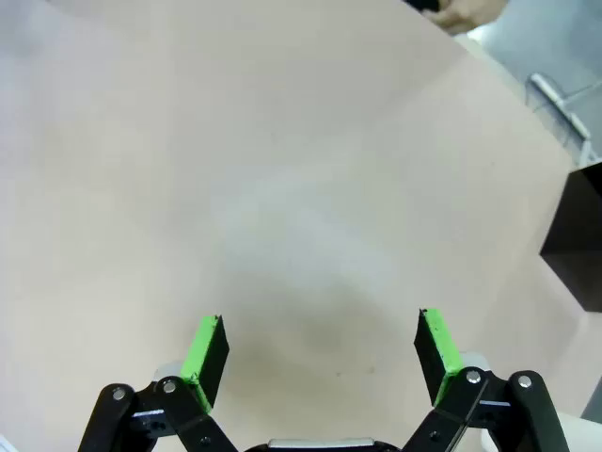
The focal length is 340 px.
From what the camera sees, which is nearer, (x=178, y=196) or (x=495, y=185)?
(x=178, y=196)

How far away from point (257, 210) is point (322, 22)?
7.29 inches

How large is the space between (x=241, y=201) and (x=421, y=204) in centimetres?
14.3

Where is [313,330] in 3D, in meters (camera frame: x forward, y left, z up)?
(0.246, -0.009, -0.072)

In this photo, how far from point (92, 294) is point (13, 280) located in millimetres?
89

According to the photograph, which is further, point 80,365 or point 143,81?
point 143,81

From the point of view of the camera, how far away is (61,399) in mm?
215

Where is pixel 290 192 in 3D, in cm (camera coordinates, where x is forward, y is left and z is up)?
(25.4, 0.8, 3.0)

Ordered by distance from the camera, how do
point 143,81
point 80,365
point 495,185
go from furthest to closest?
point 495,185 → point 143,81 → point 80,365

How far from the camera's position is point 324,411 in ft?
0.790

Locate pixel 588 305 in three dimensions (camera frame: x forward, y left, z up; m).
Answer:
(0.269, -0.309, -0.077)

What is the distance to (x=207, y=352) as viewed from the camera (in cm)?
11.1

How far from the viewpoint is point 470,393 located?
8.2 cm

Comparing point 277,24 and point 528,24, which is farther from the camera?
point 528,24

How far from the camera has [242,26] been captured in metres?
0.264

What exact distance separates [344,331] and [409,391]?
0.078 meters

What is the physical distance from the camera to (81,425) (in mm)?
216

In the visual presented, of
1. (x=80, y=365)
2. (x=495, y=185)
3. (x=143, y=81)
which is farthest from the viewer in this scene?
(x=495, y=185)

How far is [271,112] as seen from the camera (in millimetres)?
259

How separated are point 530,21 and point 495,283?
6.927 ft

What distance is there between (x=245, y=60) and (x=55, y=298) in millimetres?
252

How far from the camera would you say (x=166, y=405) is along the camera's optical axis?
0.084 meters

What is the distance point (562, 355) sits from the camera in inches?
10.70
